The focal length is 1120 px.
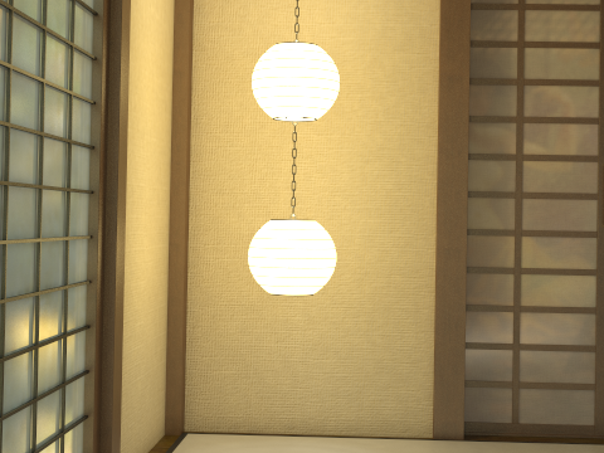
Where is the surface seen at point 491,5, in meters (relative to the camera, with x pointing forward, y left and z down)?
(5.30, -0.91, -1.06)

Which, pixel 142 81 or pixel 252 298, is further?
pixel 252 298

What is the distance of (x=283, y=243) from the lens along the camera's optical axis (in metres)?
4.40

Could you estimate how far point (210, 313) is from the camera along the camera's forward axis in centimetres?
526

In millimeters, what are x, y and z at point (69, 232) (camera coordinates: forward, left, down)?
(3513, 728, 17)

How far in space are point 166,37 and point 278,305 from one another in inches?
52.7

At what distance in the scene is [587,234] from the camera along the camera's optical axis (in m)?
5.28

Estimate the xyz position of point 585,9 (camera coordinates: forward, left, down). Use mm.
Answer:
(5274, -1354, -1036)

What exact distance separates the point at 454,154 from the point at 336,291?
0.84 meters

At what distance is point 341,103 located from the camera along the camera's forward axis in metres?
5.22

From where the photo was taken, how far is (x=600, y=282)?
5.27 m

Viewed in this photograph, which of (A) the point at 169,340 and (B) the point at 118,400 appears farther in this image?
(A) the point at 169,340

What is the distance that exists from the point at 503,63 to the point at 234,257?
1581 millimetres

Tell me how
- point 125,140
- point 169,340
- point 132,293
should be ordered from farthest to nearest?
point 169,340, point 132,293, point 125,140

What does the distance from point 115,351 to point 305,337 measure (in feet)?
4.97

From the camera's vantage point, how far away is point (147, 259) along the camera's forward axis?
15.3 feet

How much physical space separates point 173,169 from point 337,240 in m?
0.84

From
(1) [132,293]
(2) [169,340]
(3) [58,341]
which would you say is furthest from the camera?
(2) [169,340]

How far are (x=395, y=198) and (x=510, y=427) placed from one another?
4.00 feet

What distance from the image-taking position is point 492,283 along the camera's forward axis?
5311mm

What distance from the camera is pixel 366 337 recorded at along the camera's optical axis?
17.1 ft

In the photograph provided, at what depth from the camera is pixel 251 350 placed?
17.2 ft

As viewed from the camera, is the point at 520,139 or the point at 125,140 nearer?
the point at 125,140
